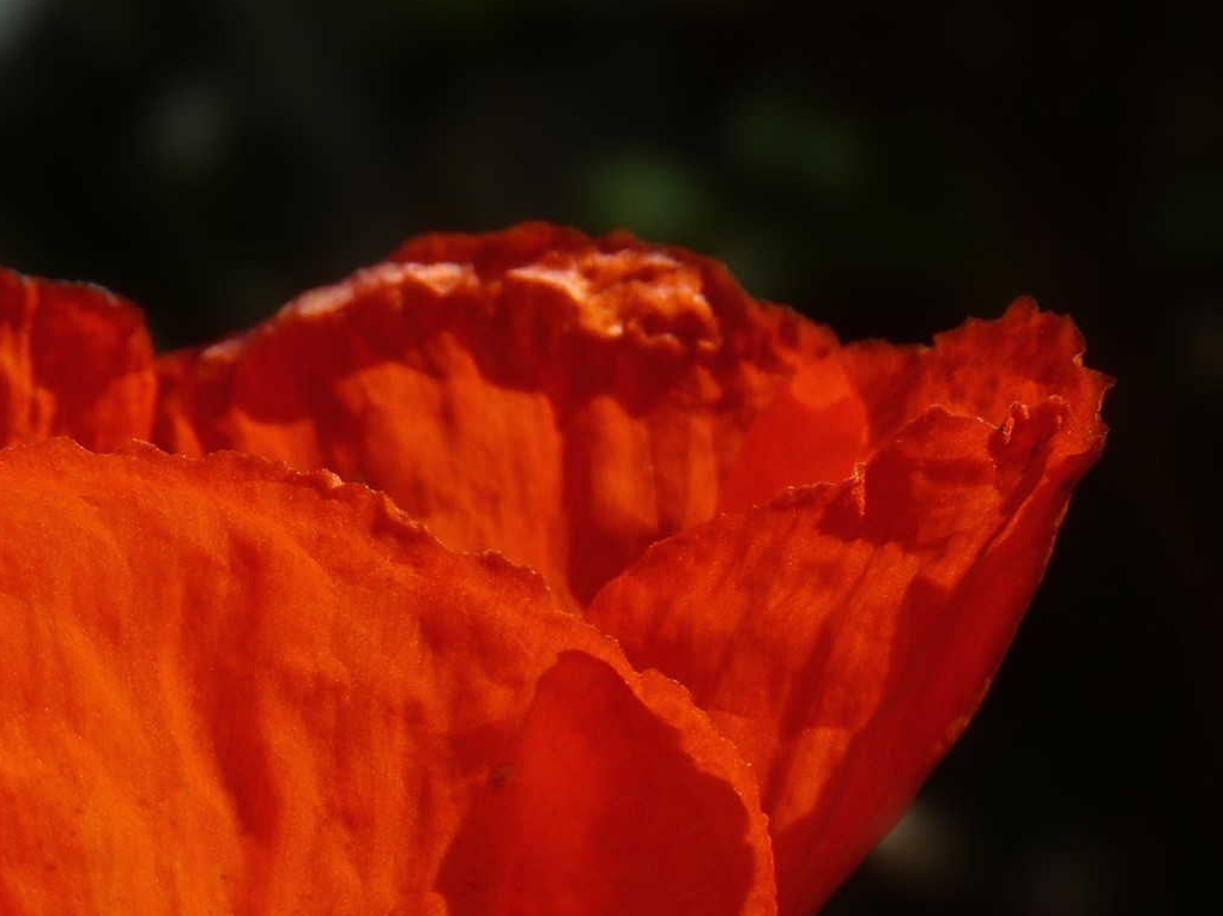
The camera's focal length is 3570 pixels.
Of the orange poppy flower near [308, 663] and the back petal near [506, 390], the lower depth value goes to the orange poppy flower.
